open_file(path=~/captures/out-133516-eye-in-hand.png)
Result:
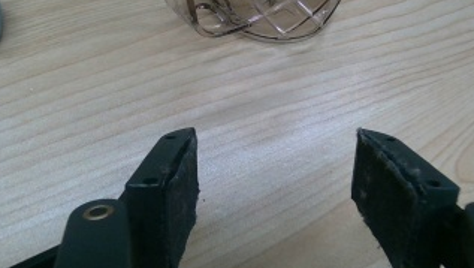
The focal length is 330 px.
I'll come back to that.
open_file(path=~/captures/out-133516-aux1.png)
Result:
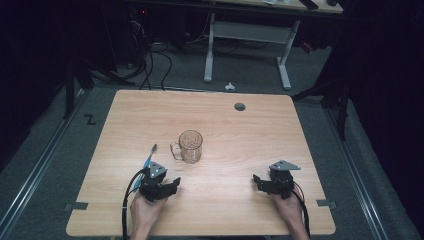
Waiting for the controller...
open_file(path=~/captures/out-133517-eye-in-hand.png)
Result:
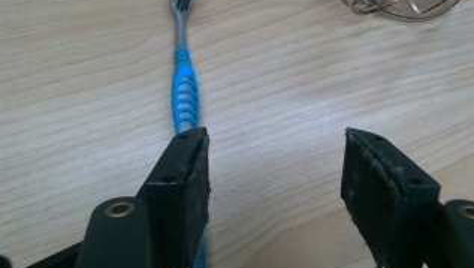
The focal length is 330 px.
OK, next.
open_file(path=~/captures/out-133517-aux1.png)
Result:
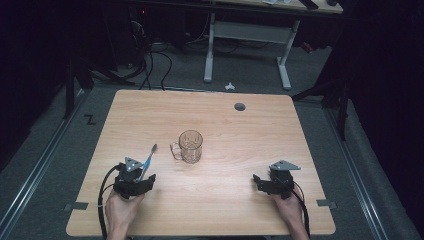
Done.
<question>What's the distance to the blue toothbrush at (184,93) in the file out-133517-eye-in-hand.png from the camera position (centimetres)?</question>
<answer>Approximately 15.3cm</answer>
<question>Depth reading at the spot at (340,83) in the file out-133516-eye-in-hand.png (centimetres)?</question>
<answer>Approximately 15.6cm</answer>
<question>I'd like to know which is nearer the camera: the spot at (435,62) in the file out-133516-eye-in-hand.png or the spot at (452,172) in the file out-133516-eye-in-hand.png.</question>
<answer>The spot at (452,172) in the file out-133516-eye-in-hand.png</answer>
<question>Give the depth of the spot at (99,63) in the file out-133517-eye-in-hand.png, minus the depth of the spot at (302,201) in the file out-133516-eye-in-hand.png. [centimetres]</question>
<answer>4.9cm</answer>
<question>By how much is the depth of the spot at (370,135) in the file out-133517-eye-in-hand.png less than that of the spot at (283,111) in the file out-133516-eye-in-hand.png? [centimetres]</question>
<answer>5.0cm</answer>
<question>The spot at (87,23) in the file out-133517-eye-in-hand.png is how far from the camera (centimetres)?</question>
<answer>Approximately 18.5cm</answer>
